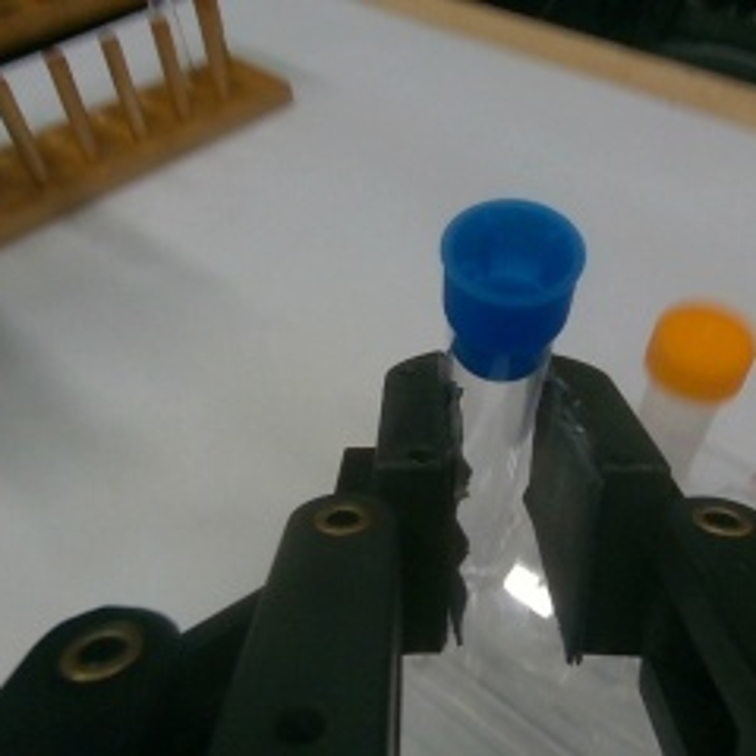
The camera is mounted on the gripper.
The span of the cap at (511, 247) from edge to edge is 1.2 centimeters.
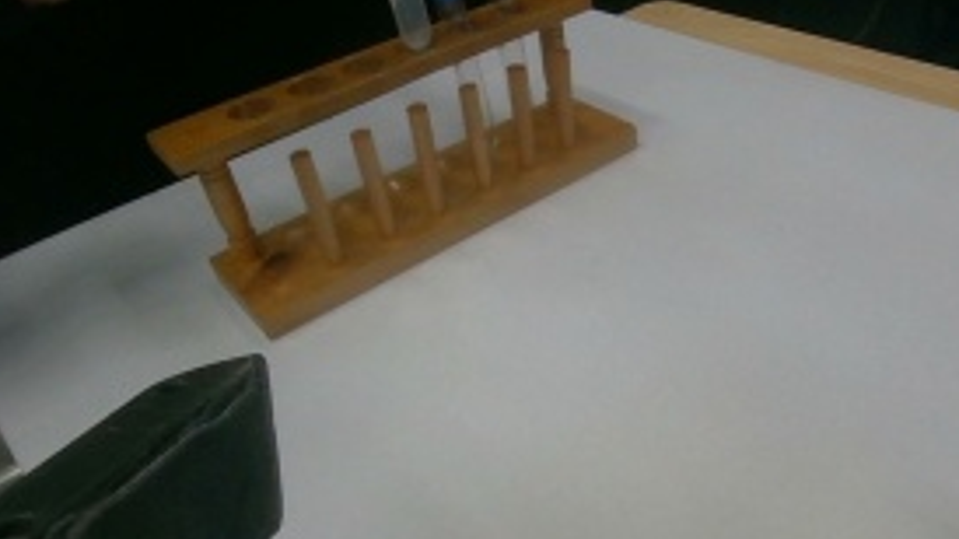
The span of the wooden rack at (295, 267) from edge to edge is 10.2 centimeters.
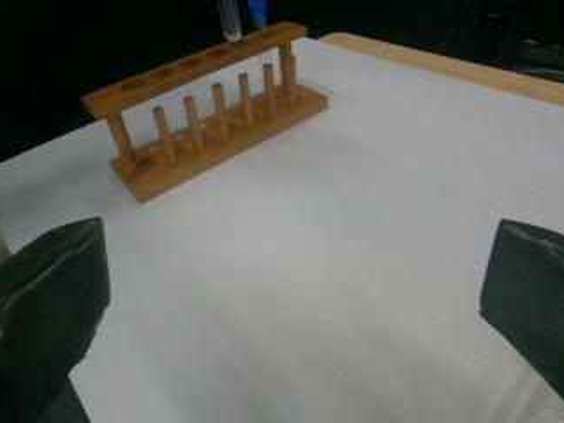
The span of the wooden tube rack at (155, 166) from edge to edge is 10.3 centimeters.
